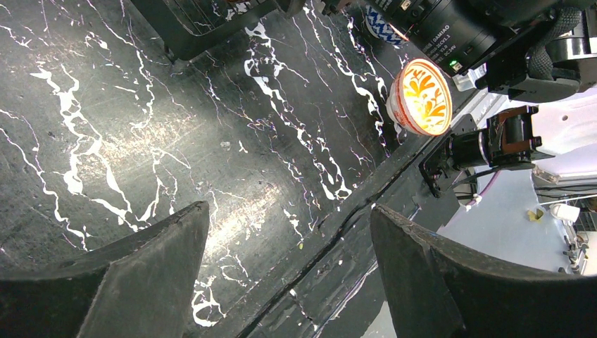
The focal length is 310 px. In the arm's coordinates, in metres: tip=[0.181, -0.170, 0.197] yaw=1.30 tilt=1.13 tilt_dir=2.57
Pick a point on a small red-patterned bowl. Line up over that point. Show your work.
Small red-patterned bowl: pixel (419, 100)
Going straight down, the gripper lands at: (191, 215)
Gap right in the image ≈ 0.342 m
Gap up in the image ≈ 0.189 m
Image right, in the arm's axes = (cos(yaw), sin(yaw)) = (cos(1.30), sin(1.30)) = (0.267, 0.964)
Image up, in the arm's axes = (-sin(yaw), cos(yaw)) = (-0.964, 0.267)
Move = gap right · image right + gap up · image up = 0.342 · (0.267, 0.964) + 0.189 · (-0.964, 0.267) = (-0.091, 0.380) m
Target = tip + move = (0.181, -0.170) + (-0.091, 0.380) = (0.090, 0.210) m
Distance to move = √((-0.091)² + 0.380²) = 0.391 m
Already lined up (within 0.02 m)? 0.391 ≥ 0.02, so no
